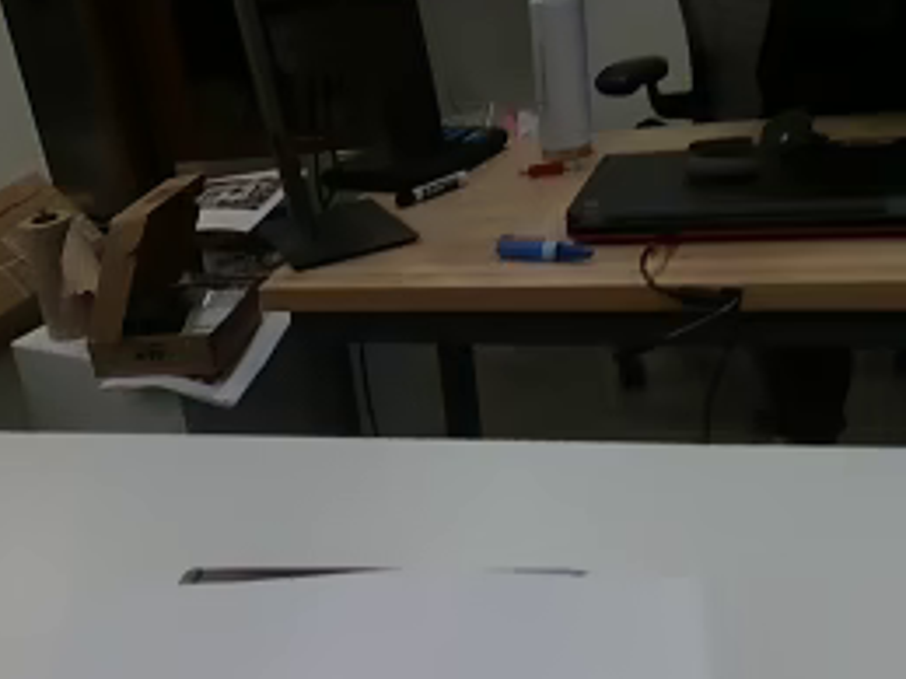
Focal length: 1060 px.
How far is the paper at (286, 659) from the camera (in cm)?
33.5
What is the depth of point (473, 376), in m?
1.826
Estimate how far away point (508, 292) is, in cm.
114.6
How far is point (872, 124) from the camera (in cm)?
143.4
